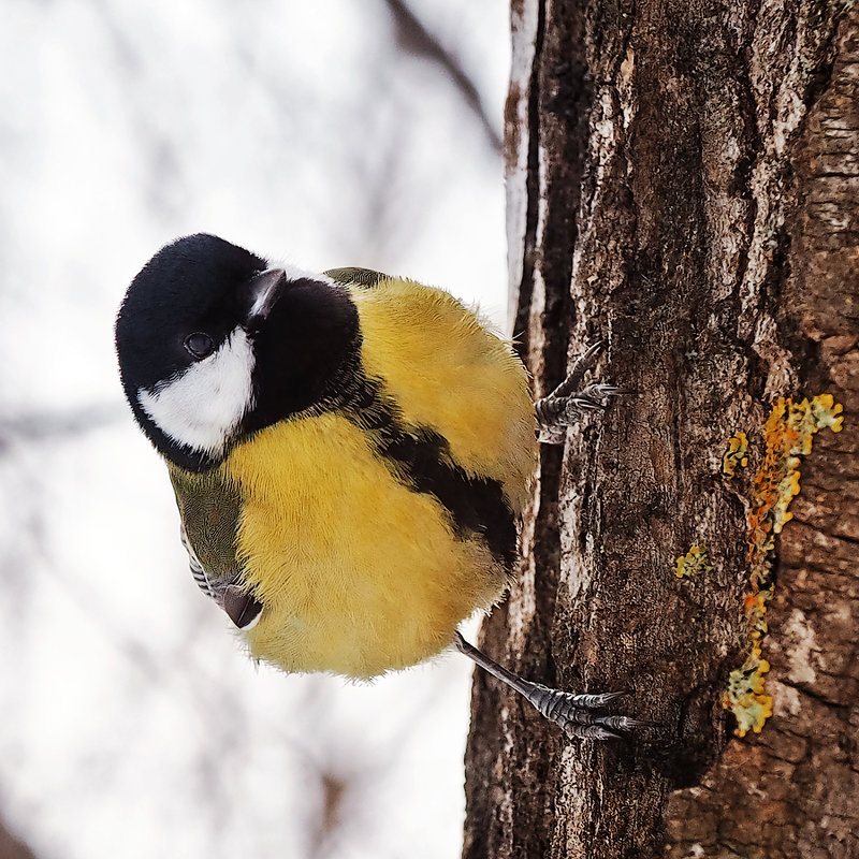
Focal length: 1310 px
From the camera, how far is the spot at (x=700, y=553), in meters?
approx. 0.173 meters

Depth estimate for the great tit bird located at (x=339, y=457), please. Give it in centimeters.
approx. 18.6 centimeters

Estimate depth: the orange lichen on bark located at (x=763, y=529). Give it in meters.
approx. 0.165 meters

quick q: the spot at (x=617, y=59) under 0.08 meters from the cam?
no

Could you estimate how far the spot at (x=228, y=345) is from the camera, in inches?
approx. 7.6 inches

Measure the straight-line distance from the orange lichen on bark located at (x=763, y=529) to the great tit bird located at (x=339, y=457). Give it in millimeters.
approx. 59 millimeters

